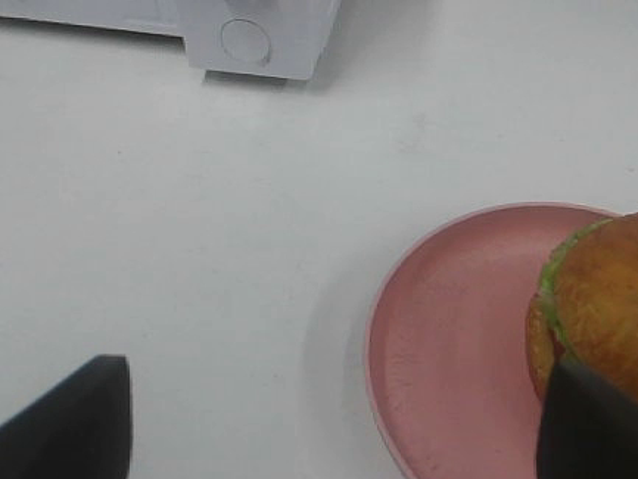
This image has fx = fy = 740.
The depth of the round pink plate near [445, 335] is 39 cm.
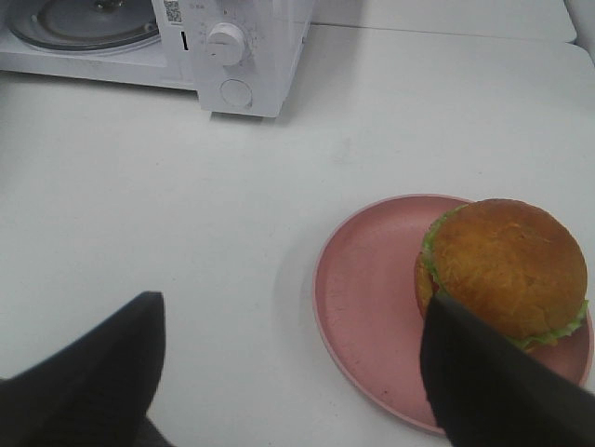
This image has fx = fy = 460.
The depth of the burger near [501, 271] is 28 cm.
